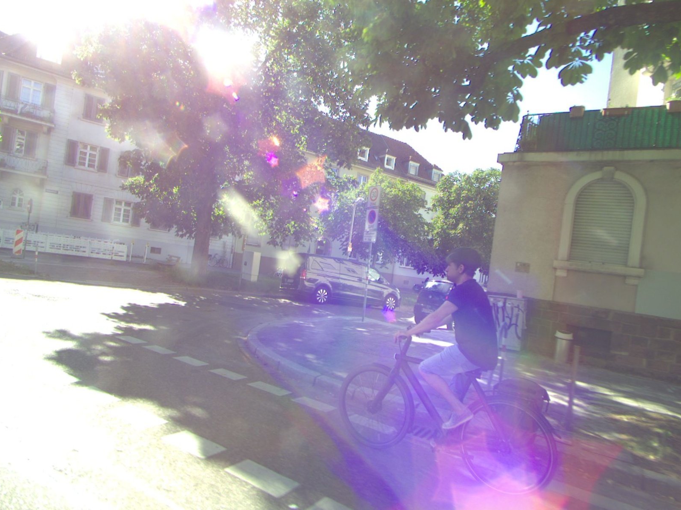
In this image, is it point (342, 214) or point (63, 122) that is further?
point (63, 122)

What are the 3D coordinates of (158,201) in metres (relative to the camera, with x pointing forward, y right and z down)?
(17.27, -7.51, -2.11)

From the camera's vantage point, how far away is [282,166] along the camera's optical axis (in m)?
18.1

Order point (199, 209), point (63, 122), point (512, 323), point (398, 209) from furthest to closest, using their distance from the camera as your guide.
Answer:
point (63, 122) > point (398, 209) > point (199, 209) > point (512, 323)

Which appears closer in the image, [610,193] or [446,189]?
[610,193]

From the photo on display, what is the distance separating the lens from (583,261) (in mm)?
8572

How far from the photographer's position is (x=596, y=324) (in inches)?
324

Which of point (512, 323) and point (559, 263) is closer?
point (512, 323)

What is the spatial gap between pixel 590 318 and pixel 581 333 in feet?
1.28

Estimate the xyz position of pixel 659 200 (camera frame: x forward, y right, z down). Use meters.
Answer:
(7.96, 5.97, -0.97)

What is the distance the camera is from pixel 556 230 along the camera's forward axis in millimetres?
8772

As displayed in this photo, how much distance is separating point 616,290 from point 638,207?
1581 mm

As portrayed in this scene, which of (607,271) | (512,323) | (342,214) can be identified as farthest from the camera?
(342,214)

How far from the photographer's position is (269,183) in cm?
1885

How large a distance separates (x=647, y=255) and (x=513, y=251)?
2.36 m

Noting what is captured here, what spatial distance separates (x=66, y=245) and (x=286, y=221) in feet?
50.5

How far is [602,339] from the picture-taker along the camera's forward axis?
8303 mm

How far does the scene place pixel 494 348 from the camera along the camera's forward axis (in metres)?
3.16

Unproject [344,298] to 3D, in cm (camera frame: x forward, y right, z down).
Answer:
(1656, 15, 164)

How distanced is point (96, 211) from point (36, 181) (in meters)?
3.77

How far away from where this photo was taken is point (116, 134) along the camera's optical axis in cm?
1280

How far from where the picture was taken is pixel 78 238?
2900cm

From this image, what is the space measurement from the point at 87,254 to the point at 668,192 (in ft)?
90.1
